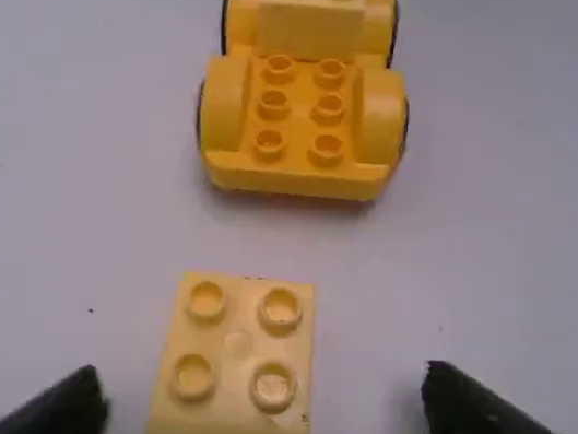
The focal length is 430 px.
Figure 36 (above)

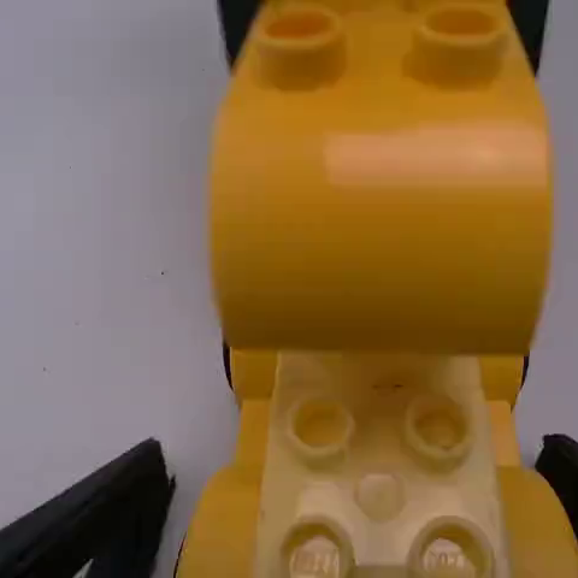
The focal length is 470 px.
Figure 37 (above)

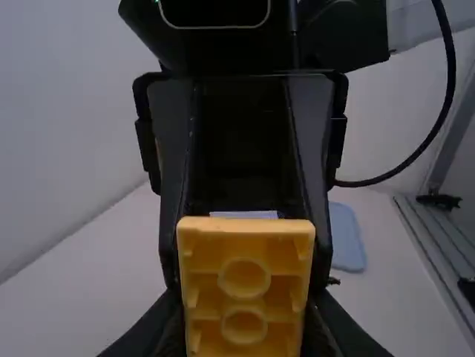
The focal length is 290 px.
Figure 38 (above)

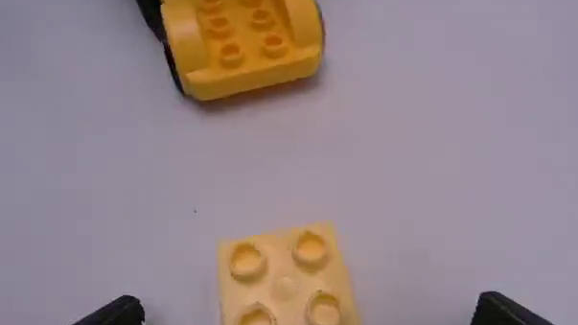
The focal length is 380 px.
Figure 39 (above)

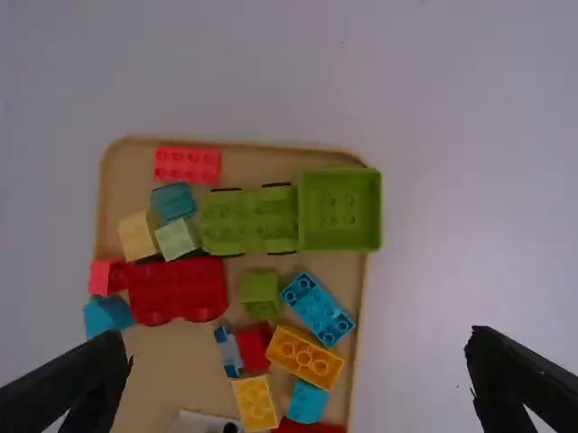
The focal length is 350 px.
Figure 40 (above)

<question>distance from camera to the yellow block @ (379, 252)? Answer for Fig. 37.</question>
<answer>Around 1.8 in</answer>
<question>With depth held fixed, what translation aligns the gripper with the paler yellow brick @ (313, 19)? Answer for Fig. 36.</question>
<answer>Right 0.6 in; up 2.9 in</answer>
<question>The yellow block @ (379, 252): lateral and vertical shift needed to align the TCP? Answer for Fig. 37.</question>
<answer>Right 0.1 in; up 2.2 in</answer>
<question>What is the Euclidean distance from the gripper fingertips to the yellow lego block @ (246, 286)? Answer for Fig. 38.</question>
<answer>Around 1.0 in</answer>
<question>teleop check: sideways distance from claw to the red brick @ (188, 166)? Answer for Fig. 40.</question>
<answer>Left 4.0 in</answer>
